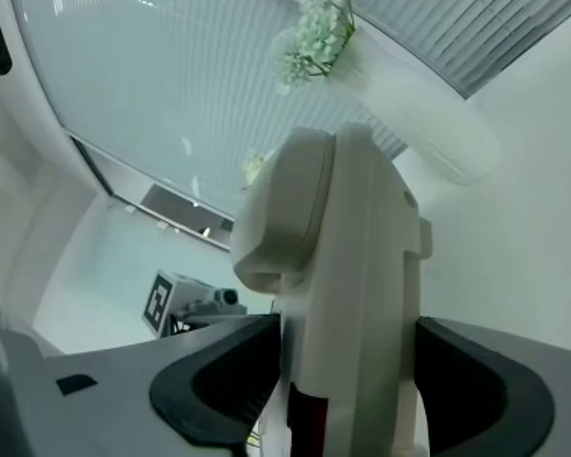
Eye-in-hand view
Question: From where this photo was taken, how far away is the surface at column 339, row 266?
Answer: Around 7.7 cm

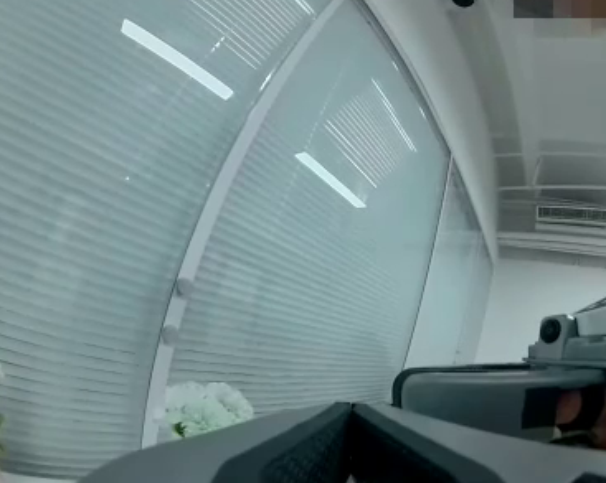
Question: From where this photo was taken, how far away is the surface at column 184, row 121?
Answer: Around 48.7 cm

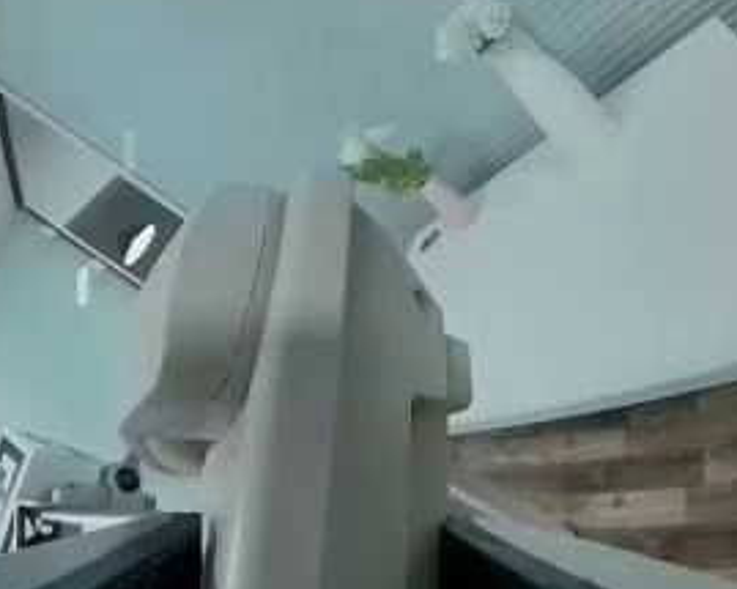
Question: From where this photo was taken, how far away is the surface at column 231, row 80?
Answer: Around 92.2 cm

